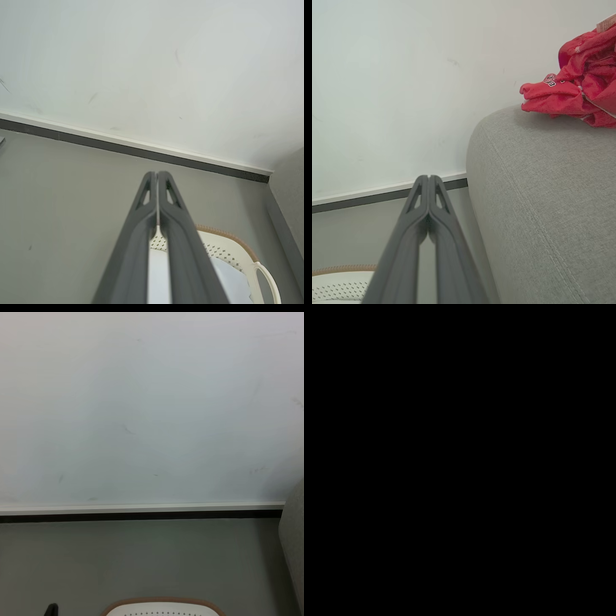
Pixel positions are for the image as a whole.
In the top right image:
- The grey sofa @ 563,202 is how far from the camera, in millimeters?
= 251
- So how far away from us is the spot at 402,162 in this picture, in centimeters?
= 68.1
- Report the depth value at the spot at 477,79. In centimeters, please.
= 59.1
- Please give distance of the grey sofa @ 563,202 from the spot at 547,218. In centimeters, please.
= 2.6
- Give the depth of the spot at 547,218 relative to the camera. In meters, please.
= 0.246
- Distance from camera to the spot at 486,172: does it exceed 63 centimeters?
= no
